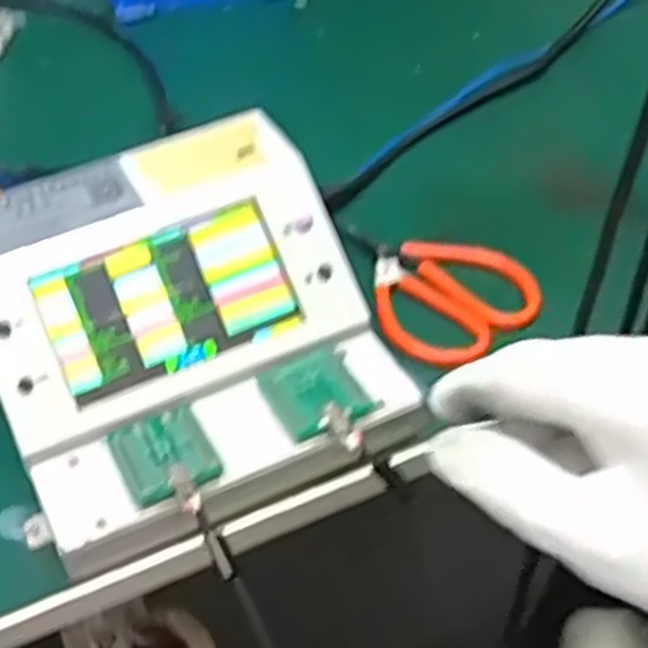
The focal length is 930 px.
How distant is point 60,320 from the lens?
39.9 centimetres

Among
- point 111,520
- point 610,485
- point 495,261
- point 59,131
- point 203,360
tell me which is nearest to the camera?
point 610,485

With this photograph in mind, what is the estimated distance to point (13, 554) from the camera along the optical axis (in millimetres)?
392

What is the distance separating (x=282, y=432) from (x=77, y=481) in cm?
9.0

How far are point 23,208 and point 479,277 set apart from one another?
23.4 cm

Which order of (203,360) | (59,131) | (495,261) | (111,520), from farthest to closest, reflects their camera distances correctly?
(59,131)
(495,261)
(203,360)
(111,520)

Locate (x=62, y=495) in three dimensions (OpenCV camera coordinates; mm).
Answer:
(-109, 72, 378)

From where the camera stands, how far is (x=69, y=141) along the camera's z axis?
2.338 feet

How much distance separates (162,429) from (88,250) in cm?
8.7

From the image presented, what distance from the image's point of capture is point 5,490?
0.415 metres

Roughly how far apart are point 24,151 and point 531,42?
0.373 metres

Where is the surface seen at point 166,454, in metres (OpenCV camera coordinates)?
(-0.067, 0.055, 0.388)

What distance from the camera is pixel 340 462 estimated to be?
1.277 ft

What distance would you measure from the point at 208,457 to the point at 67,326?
0.279 ft

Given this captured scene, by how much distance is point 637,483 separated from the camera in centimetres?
27.2

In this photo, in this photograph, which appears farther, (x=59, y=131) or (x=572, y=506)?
(x=59, y=131)

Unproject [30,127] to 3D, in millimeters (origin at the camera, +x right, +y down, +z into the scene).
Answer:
(-224, -150, 695)

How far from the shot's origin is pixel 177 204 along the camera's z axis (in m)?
0.425

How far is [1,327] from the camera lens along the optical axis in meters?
0.388

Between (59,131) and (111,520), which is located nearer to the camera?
(111,520)

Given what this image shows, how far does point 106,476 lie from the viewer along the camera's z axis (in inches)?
15.06

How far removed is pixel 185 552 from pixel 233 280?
13.0 centimetres

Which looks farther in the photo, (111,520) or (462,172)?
(462,172)
